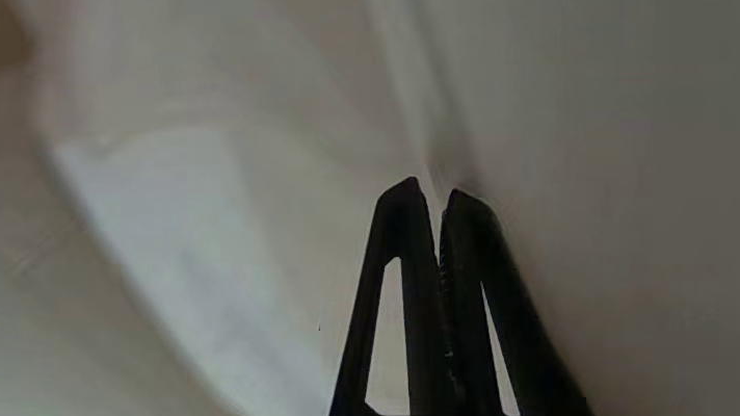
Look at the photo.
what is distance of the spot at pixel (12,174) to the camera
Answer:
71.1 cm
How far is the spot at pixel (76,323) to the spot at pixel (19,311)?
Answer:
5.7 cm
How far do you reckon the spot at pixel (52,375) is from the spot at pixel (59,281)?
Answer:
10.0 cm
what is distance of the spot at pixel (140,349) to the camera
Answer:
74.6 cm
